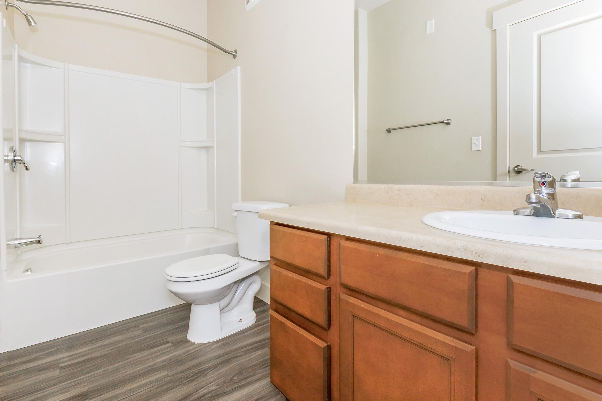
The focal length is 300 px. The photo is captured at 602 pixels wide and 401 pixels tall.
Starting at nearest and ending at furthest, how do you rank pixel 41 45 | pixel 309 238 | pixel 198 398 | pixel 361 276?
pixel 361 276 < pixel 309 238 < pixel 198 398 < pixel 41 45

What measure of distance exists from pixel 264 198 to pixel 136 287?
109 cm

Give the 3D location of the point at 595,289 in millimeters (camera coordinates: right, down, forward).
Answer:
(480, 145, 480)

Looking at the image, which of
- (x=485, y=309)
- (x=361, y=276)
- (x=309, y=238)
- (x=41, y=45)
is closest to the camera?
(x=485, y=309)

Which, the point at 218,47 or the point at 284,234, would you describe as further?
the point at 218,47

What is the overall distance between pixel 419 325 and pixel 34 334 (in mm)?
2143

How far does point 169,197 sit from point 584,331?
3.02 metres

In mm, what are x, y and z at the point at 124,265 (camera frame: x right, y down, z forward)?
(-1198, 441, 2006)

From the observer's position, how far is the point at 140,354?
1617 millimetres

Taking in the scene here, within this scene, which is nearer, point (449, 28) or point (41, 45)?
point (449, 28)

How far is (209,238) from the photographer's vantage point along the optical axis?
2930 millimetres

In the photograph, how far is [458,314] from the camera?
0.65 metres

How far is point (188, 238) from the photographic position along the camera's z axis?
115 inches

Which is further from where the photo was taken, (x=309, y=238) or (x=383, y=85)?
(x=383, y=85)

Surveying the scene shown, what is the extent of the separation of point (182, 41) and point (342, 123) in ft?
7.73

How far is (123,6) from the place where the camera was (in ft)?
8.82

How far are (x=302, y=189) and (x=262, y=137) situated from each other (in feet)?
2.03

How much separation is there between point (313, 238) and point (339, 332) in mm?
310

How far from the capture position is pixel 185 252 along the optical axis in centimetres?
229

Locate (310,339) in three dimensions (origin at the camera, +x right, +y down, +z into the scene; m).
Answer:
(0.04, 0.49, 1.05)

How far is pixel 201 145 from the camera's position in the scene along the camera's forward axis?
303cm

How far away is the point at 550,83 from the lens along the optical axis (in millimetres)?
950

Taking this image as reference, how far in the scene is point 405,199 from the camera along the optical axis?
1335 mm
